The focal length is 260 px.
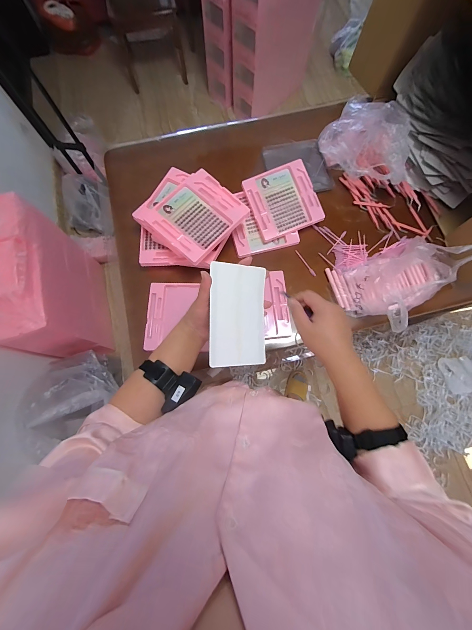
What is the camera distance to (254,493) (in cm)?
25.0

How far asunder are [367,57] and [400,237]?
2.134ft

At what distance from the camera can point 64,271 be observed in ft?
3.830

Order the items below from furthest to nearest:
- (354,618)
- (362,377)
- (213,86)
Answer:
(213,86), (362,377), (354,618)

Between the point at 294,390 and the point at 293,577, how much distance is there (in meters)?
1.305

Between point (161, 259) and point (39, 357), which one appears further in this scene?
point (39, 357)

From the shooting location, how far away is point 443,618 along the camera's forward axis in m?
0.174

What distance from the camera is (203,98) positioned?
213.1 centimetres

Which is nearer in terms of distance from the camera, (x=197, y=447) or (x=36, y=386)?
(x=197, y=447)

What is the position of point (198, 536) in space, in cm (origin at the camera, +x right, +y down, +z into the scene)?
(-3.0, 17.6, 20.8)

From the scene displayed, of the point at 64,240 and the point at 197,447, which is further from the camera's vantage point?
the point at 64,240

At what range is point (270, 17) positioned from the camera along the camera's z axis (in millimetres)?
1440

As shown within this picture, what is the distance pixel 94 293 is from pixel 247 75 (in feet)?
5.688

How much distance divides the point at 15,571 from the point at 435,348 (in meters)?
1.885

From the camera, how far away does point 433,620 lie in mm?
172

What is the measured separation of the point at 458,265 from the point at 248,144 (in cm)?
74.0

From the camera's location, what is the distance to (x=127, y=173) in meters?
0.892

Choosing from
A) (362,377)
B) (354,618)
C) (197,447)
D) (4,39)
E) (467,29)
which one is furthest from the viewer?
(4,39)

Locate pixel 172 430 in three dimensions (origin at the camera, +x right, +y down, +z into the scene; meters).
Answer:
(-0.075, 0.136, 0.309)

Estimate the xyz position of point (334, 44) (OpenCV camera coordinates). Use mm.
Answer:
(758, -2081, 2014)

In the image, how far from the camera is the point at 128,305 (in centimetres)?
76.4

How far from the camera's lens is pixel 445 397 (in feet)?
4.752

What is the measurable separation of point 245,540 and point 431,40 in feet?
4.230
